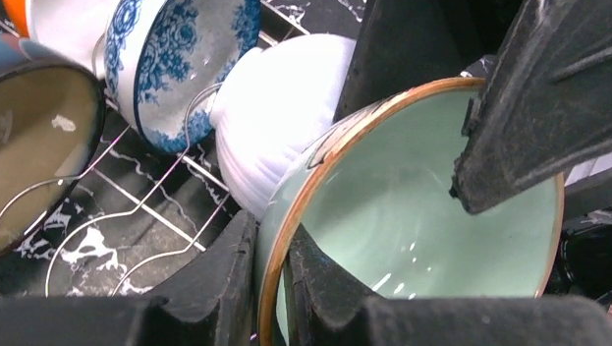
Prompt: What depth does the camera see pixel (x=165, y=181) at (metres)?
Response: 0.304

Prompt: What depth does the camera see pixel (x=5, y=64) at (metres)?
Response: 0.147

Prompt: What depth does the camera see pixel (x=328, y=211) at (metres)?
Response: 0.167

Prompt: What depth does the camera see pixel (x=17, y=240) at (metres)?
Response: 0.224

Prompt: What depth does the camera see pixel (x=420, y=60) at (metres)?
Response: 0.188

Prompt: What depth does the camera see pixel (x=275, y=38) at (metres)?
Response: 0.391

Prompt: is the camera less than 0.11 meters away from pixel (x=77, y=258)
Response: no

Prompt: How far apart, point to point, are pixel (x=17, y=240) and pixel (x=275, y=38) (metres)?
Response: 0.267

